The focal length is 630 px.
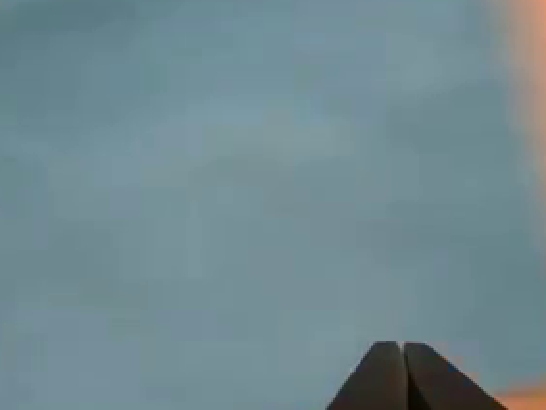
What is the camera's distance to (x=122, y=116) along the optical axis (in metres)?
0.25

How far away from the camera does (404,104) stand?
20.7 centimetres

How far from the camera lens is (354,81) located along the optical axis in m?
0.21

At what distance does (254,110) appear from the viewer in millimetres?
226

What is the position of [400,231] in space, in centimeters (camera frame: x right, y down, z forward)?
(4.2, 0.9, 19.8)

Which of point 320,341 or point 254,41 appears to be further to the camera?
point 254,41

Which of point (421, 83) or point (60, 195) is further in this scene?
point (60, 195)

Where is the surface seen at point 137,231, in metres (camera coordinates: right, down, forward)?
(-0.048, 0.010, 0.233)

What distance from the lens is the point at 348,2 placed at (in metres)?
0.22

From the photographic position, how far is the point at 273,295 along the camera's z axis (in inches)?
8.23

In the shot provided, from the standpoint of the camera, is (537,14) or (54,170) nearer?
(537,14)

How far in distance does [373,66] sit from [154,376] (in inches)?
5.13

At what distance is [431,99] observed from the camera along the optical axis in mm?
204

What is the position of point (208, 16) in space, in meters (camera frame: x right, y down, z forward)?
(-0.022, -0.069, 0.241)

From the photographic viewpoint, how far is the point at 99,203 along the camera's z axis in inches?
9.50

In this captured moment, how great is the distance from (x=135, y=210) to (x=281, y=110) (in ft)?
0.21

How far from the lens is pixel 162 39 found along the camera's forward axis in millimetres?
246

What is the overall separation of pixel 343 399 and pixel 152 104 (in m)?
0.18

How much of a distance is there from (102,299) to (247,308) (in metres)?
0.06

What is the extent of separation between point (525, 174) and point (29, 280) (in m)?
0.18

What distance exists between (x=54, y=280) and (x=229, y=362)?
77 mm
